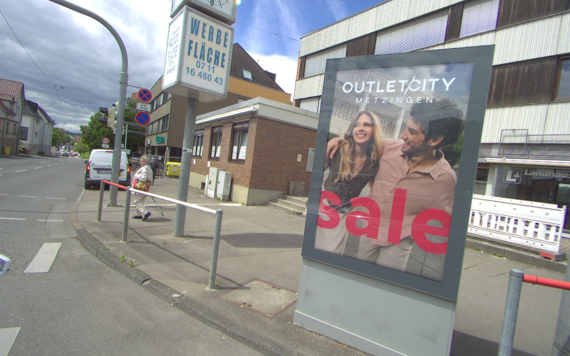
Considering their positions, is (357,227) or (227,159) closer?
(357,227)

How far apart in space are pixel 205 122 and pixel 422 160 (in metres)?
16.0

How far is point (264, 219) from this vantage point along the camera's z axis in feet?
29.3

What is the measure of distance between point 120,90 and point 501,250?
10857mm

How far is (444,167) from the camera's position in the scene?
2392 millimetres

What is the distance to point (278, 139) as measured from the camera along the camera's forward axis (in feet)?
40.5

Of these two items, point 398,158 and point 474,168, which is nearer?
point 474,168

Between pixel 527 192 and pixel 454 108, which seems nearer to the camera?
pixel 454 108

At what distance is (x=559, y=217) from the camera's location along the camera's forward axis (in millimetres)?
6237

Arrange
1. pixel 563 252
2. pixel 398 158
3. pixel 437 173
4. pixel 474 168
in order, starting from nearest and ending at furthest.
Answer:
pixel 474 168 → pixel 437 173 → pixel 398 158 → pixel 563 252

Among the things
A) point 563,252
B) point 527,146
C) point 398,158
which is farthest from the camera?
point 527,146

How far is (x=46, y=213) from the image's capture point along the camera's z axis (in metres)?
7.48

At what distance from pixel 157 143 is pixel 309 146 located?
24591 mm

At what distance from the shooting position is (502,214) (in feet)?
22.8

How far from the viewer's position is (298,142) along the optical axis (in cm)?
1291

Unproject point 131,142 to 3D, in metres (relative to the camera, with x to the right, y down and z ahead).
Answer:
(-23.57, -6.33, 44.62)

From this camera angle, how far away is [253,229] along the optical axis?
7270 millimetres

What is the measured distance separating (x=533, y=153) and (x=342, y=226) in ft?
38.1

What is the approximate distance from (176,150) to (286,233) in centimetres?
3109

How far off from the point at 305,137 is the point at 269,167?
2193 millimetres

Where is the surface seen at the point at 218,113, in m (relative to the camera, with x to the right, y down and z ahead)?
(-3.71, -3.80, 15.99)

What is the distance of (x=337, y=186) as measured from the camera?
2.82 meters

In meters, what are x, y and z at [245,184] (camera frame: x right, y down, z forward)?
(-1.70, -0.04, 12.23)
